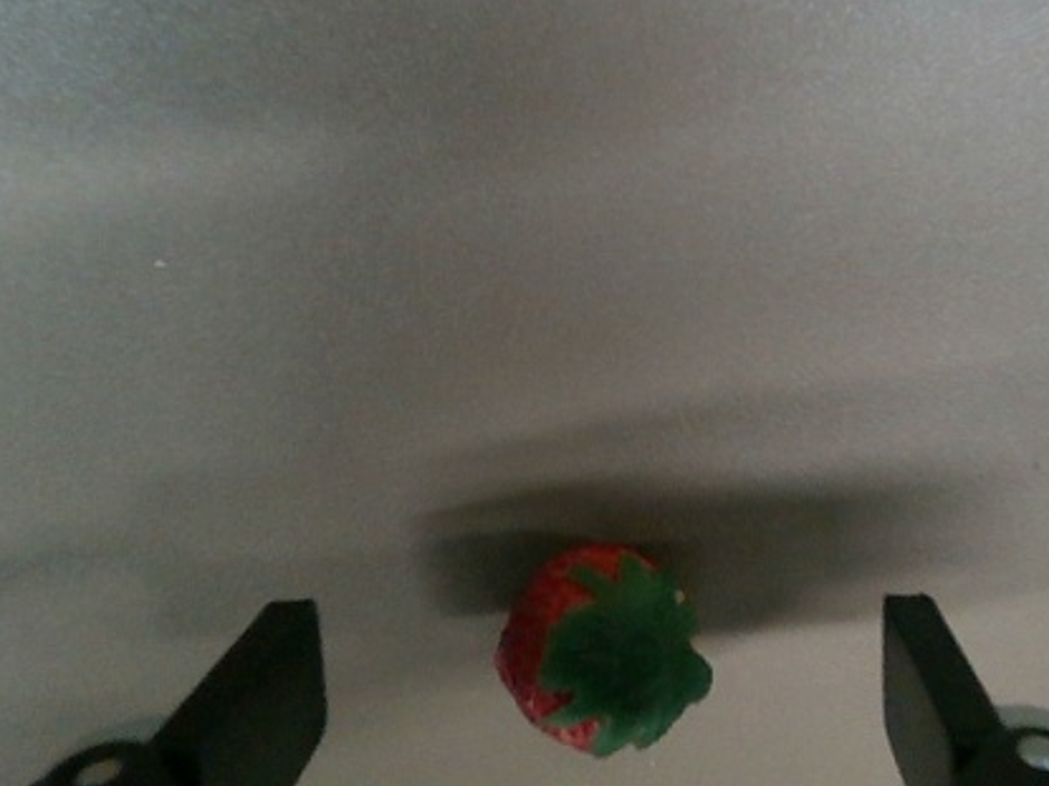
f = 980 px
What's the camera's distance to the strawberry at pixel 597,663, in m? Roughly 0.148 meters from the viewpoint.
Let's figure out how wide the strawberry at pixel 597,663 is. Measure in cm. roughly 3.0 centimeters
